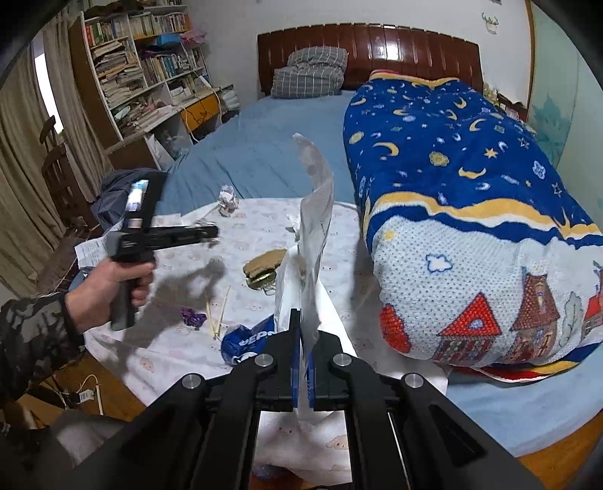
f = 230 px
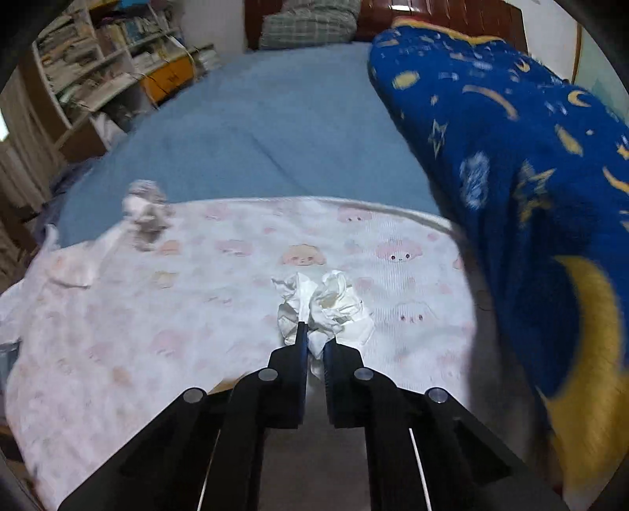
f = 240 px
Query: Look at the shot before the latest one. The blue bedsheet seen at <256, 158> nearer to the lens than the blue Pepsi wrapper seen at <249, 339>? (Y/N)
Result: N
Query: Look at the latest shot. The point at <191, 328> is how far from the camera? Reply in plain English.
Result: 18.6 cm.
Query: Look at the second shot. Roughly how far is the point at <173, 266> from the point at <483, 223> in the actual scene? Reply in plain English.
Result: It comes to 30.6 cm.
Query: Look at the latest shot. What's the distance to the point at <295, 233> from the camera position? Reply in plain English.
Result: I'd estimate 22.9 cm.
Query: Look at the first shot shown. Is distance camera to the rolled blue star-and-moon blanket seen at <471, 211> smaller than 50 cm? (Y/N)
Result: Y
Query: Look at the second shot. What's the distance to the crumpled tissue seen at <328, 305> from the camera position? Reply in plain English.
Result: Somewhere near 14.6 cm.
